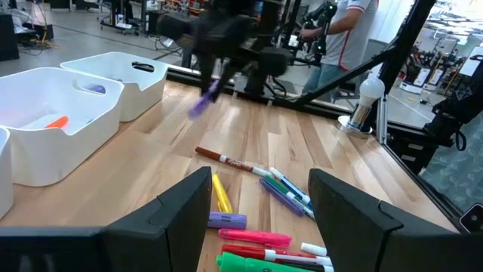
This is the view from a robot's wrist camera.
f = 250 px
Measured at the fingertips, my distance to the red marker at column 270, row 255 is 7.5 in.
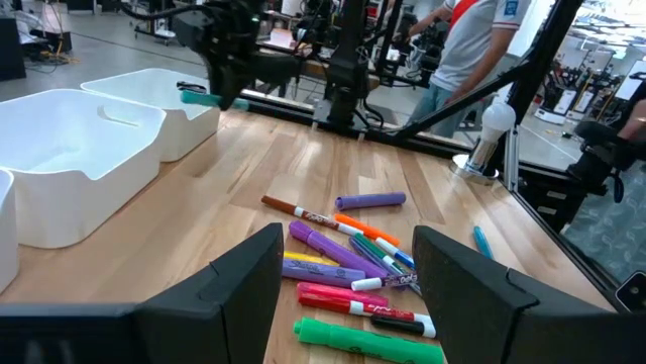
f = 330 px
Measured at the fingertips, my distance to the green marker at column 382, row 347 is 7.2 in.
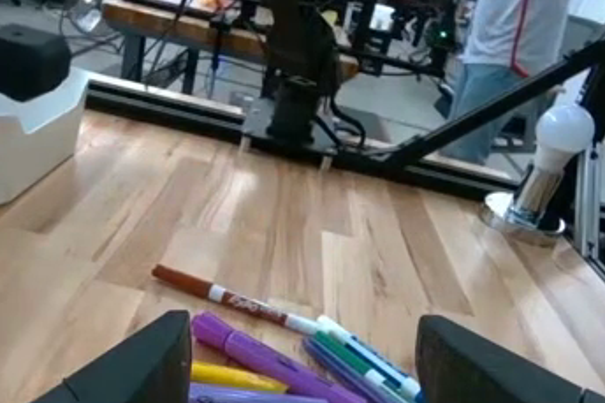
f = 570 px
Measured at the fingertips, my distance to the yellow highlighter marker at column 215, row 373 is 9.3 in.
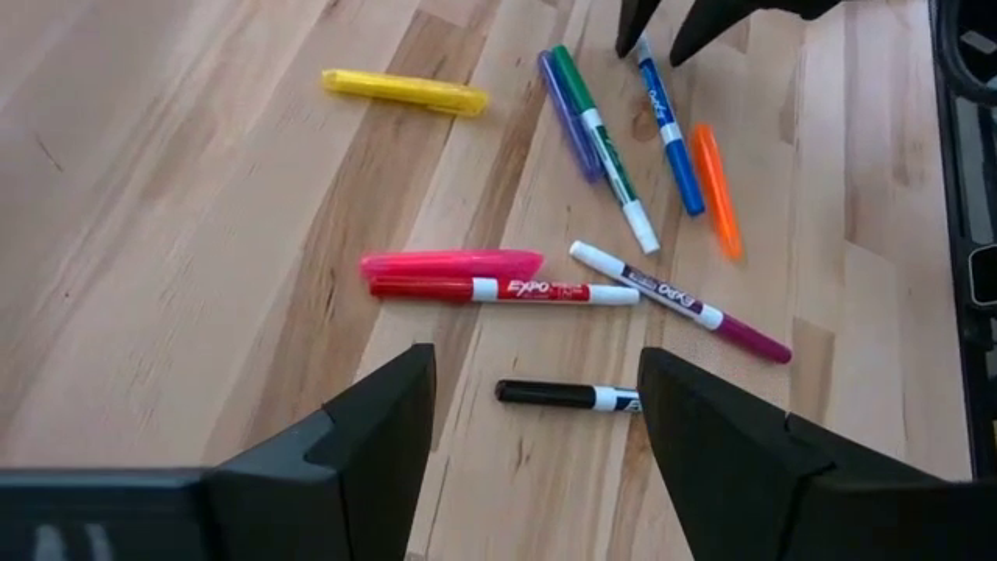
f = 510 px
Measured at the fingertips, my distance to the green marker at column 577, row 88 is 9.0 in.
